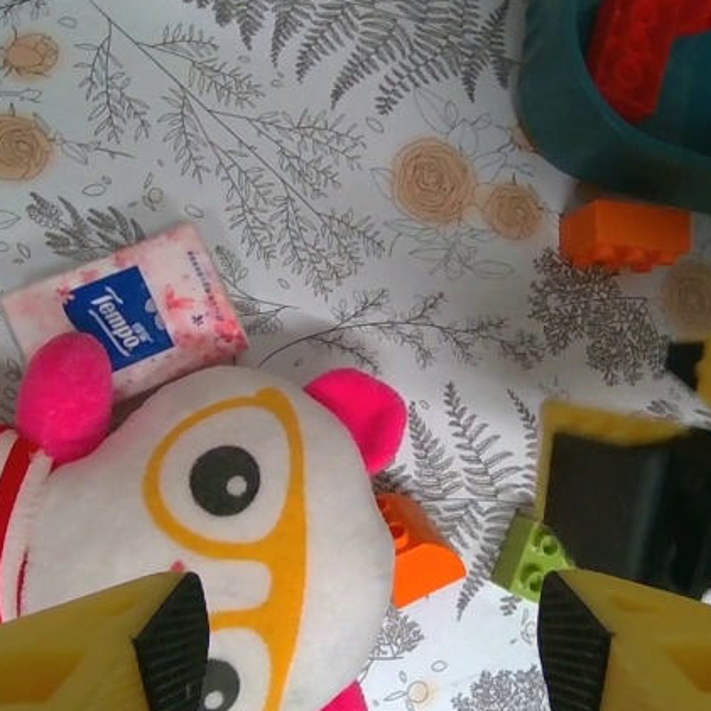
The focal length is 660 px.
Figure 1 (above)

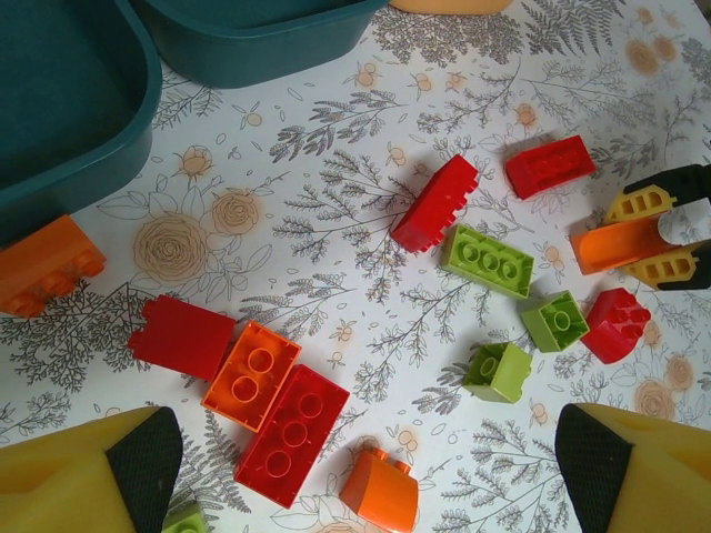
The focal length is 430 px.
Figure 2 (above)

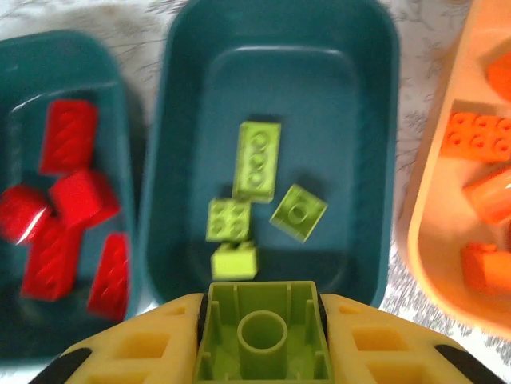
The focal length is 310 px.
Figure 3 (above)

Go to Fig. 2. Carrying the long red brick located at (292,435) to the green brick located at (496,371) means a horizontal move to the right in the frame.
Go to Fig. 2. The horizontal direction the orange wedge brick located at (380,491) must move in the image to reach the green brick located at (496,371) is right.
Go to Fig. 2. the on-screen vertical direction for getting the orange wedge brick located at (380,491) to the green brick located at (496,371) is up
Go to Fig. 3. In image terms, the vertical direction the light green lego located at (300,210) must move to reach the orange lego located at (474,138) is up.
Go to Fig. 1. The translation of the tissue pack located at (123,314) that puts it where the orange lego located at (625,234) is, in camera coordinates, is 0.200 metres to the right, 0.039 metres up and 0.050 metres forward.
